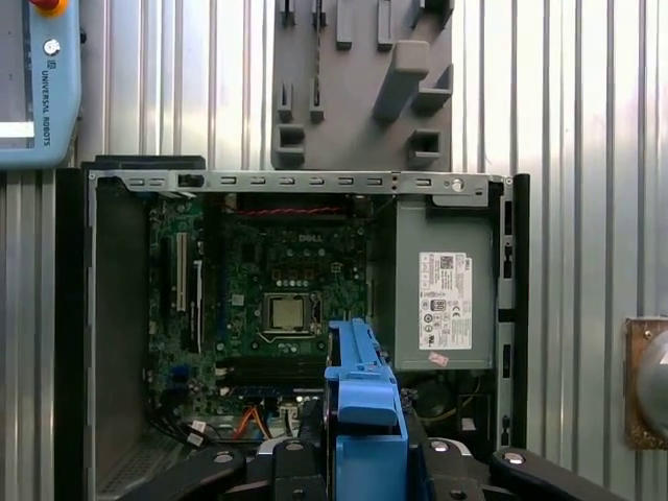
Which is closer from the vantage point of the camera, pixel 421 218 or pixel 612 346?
pixel 421 218

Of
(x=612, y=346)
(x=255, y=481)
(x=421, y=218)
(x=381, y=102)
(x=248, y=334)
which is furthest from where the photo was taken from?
(x=612, y=346)

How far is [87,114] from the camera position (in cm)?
47.2

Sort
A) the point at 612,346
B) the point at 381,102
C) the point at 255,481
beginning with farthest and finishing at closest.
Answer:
the point at 612,346 → the point at 381,102 → the point at 255,481

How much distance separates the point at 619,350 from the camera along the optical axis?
494mm

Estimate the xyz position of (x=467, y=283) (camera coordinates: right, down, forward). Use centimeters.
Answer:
(10.6, 2.2, 32.9)

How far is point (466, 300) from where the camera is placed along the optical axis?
0.33m

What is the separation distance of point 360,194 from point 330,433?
0.22m

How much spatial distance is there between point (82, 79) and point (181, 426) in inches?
15.89

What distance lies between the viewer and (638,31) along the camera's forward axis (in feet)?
1.63

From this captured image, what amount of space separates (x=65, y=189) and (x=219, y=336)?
0.22 metres

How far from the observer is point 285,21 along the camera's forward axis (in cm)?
46.8

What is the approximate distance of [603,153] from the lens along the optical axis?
0.49m

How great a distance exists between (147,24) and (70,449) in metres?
0.45

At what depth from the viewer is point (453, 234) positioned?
1.080 feet

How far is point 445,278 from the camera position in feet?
1.08

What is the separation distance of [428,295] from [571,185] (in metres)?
0.29

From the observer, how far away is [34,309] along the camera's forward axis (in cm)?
47.1

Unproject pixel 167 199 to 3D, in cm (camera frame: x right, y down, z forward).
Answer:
(-18.6, -6.2, 45.9)

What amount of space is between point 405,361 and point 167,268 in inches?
11.09

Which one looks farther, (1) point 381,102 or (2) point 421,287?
(1) point 381,102

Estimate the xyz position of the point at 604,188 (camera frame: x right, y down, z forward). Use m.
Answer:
(0.327, -0.081, 0.494)

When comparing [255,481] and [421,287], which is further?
[421,287]
